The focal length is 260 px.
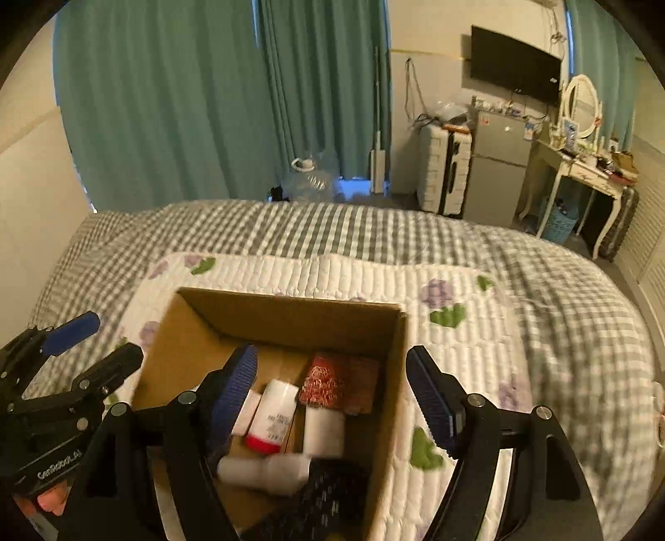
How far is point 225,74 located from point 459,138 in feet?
4.749

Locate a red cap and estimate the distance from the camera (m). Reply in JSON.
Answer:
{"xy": [264, 445], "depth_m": 0.201}

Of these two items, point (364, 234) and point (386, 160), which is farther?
point (386, 160)

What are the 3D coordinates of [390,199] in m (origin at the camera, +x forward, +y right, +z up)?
(1.941, 0.465, 0.634)

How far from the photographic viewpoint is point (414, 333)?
28.3 cm

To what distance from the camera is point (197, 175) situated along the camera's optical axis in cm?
113.7

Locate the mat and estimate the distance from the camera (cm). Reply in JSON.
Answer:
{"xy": [469, 333], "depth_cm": 25.9}

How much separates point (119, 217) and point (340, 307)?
2.537 feet

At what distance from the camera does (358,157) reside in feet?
6.303

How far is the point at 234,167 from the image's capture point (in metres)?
1.431

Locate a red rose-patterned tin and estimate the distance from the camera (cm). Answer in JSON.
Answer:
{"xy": [341, 384], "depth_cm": 24.1}

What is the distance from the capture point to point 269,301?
0.207 m

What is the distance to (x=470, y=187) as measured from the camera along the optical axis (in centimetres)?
139.8

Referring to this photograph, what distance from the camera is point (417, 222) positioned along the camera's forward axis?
41.1 centimetres

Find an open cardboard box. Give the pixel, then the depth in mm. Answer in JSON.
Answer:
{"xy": [398, 374], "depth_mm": 164}

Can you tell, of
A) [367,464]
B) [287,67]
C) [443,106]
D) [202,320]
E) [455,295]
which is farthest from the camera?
[287,67]

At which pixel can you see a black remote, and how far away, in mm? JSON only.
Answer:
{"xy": [328, 487], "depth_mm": 159}

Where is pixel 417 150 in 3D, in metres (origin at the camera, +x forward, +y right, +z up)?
(1.702, 0.643, 0.982)

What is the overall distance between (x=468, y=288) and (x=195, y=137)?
4.515 feet

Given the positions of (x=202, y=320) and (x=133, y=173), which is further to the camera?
(x=133, y=173)

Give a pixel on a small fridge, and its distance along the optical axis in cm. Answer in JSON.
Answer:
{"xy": [494, 166], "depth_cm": 125.2}

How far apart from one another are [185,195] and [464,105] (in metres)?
1.807

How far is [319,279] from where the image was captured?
0.333m
